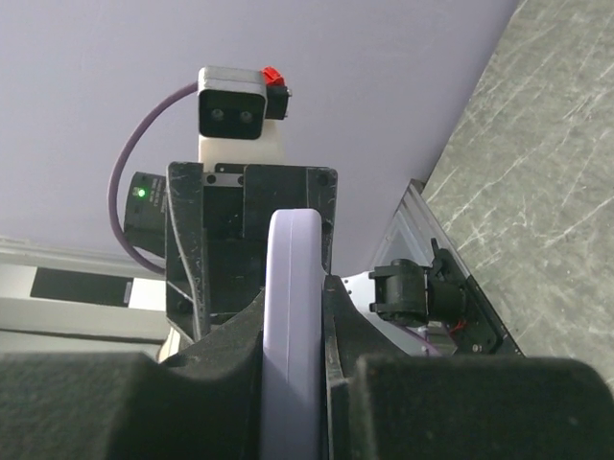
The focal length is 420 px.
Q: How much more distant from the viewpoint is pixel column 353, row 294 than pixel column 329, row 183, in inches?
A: 12.7
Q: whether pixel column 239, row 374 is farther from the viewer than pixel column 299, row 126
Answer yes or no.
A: no
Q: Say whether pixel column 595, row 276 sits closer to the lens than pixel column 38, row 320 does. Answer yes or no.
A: yes
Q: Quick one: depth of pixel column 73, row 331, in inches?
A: 127.0
